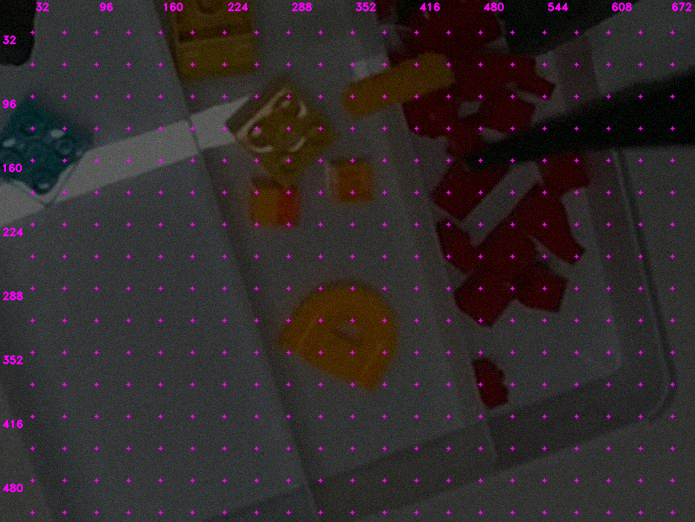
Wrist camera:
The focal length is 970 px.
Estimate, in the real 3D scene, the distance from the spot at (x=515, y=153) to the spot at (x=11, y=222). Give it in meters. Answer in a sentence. The actual distance between the spot at (x=515, y=153) and the spot at (x=11, y=222) is close to 0.214 meters.
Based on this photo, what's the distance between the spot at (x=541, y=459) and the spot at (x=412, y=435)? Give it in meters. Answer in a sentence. Between the spot at (x=541, y=459) and the spot at (x=412, y=435), the distance is 0.058 meters.
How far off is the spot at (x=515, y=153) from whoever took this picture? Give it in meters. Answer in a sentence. The camera sees the spot at (x=515, y=153) at a depth of 0.278 meters.
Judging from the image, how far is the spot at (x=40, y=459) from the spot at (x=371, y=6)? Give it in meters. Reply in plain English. Straight-line distance, the spot at (x=40, y=459) to the spot at (x=371, y=6): 0.227 meters.
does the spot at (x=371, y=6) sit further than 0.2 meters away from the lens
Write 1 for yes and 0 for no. 1
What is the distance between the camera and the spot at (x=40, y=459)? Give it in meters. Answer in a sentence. From where the picture was taken, the spot at (x=40, y=459) is about 0.394 meters away.
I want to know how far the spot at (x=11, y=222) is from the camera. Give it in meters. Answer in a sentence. Looking through the camera, the spot at (x=11, y=222) is about 0.386 meters away.
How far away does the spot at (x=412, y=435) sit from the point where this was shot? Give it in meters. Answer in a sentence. Along the camera's viewing axis, the spot at (x=412, y=435) is 0.451 meters out.
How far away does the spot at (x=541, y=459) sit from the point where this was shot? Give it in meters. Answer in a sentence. The camera sees the spot at (x=541, y=459) at a depth of 0.426 meters.
